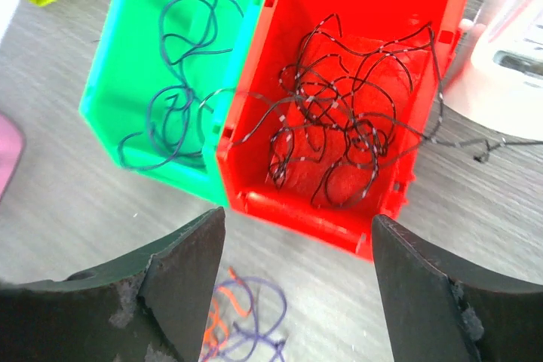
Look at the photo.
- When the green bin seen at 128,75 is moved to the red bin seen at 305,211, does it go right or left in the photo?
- right
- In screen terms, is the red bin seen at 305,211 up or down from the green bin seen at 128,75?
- down
